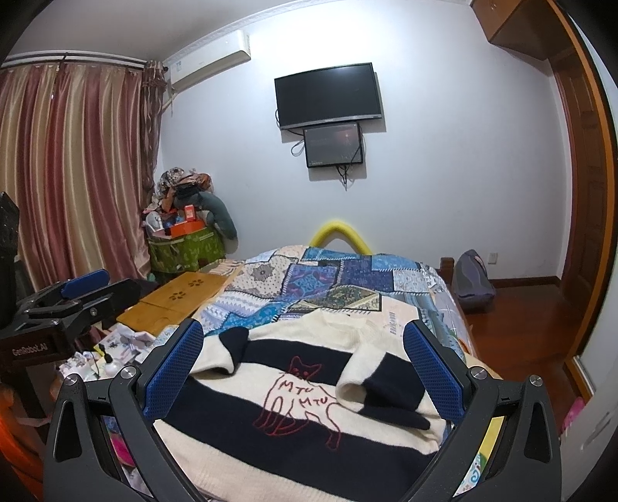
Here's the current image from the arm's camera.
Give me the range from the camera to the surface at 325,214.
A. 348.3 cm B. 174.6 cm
B

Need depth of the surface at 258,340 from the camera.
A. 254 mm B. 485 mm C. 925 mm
B

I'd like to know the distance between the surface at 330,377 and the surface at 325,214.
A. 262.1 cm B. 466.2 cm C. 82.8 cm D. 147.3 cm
D

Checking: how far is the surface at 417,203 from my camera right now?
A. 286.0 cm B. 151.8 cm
B

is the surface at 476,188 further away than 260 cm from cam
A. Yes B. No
B

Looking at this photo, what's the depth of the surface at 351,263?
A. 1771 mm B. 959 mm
B

